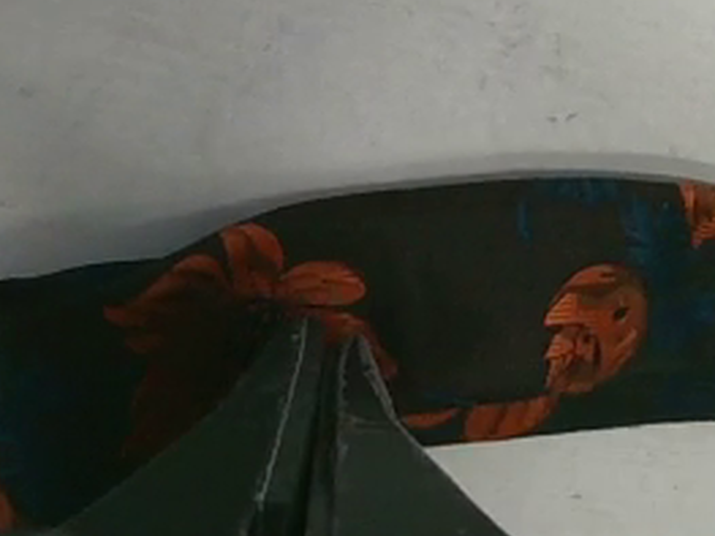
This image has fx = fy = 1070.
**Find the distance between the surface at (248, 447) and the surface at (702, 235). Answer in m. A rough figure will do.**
The distance is about 0.11 m.

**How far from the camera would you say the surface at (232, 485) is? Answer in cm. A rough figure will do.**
Around 9 cm.

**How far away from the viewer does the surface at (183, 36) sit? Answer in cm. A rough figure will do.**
14 cm, roughly.

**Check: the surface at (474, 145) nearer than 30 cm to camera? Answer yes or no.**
yes

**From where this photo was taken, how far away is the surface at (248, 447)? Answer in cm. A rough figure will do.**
Somewhere near 10 cm.

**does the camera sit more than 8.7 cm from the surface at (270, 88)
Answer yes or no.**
yes

